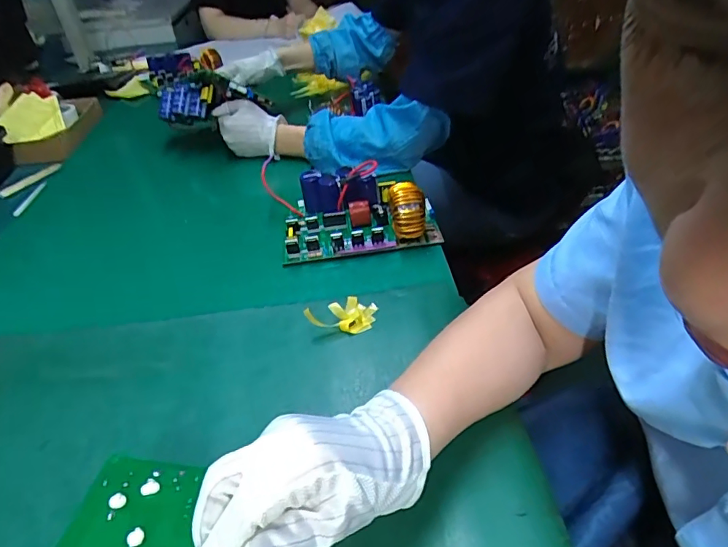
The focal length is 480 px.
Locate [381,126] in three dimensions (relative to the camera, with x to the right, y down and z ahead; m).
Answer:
(0.026, -0.214, 0.707)

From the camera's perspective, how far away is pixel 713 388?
23.4cm

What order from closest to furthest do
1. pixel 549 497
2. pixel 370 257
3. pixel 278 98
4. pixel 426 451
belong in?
1. pixel 426 451
2. pixel 549 497
3. pixel 370 257
4. pixel 278 98

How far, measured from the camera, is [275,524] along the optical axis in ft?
0.776

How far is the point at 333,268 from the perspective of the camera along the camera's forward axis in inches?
22.73

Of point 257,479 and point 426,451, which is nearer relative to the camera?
point 257,479

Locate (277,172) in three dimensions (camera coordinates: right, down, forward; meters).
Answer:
(-0.144, -0.167, 0.800)

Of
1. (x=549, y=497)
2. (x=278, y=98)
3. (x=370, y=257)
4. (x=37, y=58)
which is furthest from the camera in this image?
(x=37, y=58)

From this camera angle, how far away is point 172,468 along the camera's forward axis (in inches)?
12.60

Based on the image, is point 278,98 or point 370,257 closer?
point 370,257

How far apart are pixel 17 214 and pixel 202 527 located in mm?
698

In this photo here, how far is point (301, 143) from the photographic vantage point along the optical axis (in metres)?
0.788

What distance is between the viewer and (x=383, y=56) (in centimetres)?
101.4

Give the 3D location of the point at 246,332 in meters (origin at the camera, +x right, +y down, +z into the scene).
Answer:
(-0.120, 0.060, 0.493)

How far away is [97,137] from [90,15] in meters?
0.804

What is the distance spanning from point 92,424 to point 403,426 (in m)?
0.290

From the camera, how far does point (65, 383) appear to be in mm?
459

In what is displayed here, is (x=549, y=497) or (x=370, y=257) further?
(x=370, y=257)

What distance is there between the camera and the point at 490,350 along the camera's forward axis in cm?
37.5

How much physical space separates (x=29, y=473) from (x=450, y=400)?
1.122 feet

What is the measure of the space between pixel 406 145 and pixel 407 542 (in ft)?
1.769

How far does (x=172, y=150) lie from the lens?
924mm

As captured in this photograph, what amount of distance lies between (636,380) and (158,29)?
1680mm
